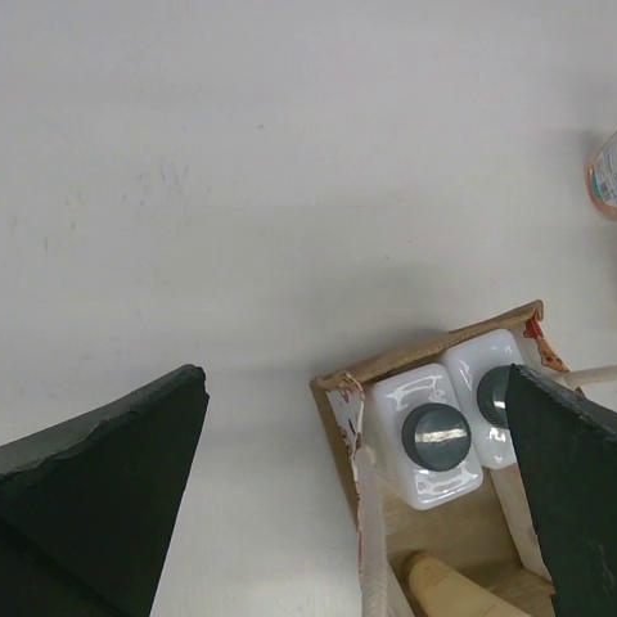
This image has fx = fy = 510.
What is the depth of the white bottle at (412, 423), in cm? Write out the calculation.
Actual size ≈ 7.3 cm
Endpoints: (394, 377), (445, 502)
Apparent size = sqrt((445 - 394)^2 + (502 - 377)^2) = 135 px
Distance = focal length * actual size / apparent size = 510 * 7.3 / 135 = 27.6 cm
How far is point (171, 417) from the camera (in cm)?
12.3
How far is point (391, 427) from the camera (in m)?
0.28
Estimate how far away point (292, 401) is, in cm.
42.8
